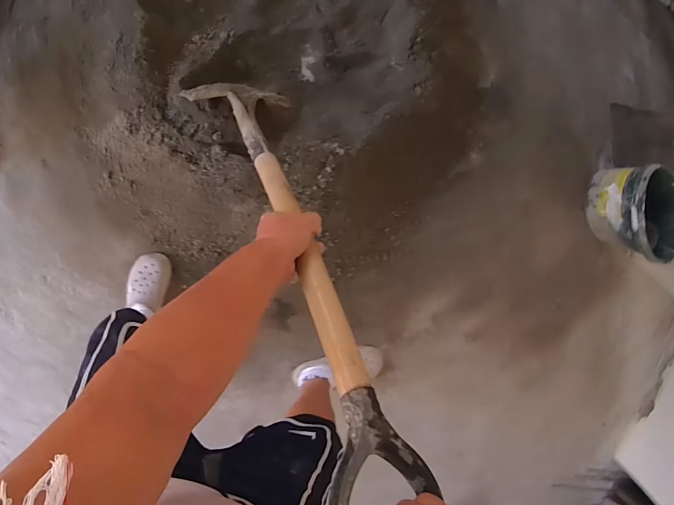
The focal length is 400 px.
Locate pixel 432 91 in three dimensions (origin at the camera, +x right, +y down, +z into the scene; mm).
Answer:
(269, -425, 979)

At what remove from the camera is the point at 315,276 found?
47.1 centimetres

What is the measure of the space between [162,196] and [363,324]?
2.274 feet

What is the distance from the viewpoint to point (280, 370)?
1.152m

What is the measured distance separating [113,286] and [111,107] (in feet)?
1.742

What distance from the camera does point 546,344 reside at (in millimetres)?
1344

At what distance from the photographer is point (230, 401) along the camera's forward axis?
115.4 cm

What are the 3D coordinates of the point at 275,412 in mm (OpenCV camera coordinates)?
(-189, 517, 1211)

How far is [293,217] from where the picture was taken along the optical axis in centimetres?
49.1

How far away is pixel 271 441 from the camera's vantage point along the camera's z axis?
640 mm

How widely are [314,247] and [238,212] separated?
514mm

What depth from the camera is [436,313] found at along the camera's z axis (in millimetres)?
1232

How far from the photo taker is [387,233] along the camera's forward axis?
44.46 inches

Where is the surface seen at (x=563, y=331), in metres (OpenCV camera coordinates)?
(0.898, 0.256, 1.352)

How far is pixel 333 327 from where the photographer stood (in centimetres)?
43.4

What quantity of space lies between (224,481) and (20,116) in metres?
1.203
